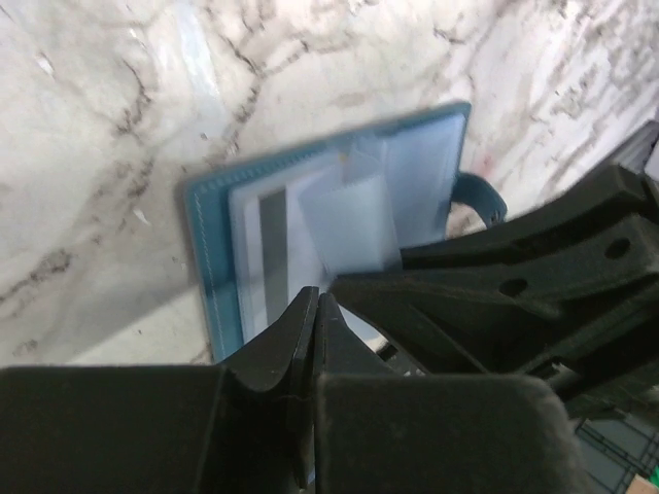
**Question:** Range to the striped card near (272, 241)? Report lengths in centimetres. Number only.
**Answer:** 16.0

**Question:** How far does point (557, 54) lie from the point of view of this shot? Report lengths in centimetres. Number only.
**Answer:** 26.0

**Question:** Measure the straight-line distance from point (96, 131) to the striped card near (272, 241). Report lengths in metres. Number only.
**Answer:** 0.073

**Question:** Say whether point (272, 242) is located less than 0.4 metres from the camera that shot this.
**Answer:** yes

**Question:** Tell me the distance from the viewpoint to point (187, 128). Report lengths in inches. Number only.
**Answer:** 4.8

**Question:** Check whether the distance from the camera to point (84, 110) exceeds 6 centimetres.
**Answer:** yes

